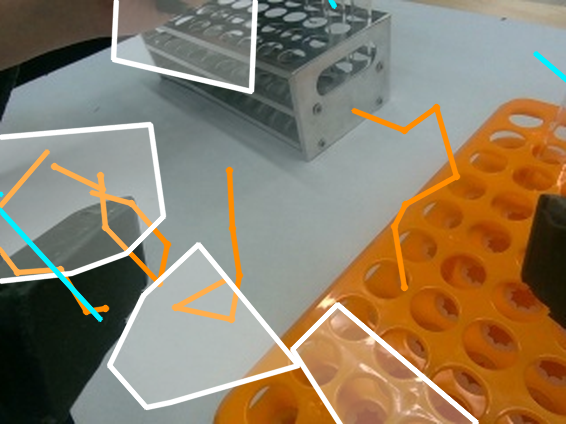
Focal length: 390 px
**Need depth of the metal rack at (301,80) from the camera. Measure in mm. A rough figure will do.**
Approximately 251 mm.

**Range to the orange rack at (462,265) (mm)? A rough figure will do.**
Approximately 160 mm.

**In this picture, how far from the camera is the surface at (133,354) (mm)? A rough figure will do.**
Approximately 215 mm.

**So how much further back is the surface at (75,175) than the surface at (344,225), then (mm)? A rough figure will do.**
Approximately 97 mm.

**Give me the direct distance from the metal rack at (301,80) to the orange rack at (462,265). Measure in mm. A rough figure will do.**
Approximately 156 mm.

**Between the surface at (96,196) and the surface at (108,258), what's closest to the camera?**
The surface at (108,258).

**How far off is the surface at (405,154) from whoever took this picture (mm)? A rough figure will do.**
Approximately 279 mm.

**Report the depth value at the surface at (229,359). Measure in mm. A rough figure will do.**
Approximately 201 mm.

